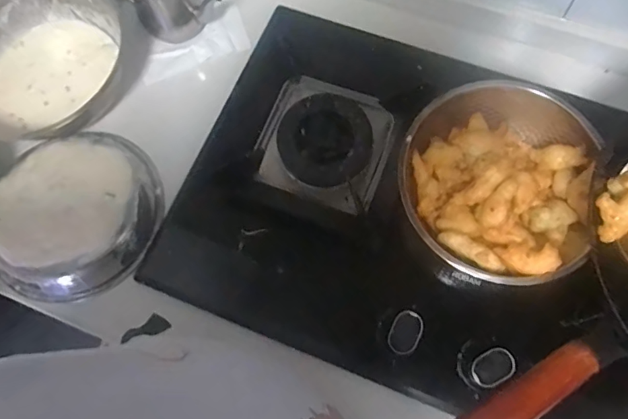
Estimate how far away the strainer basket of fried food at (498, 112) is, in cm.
57.0
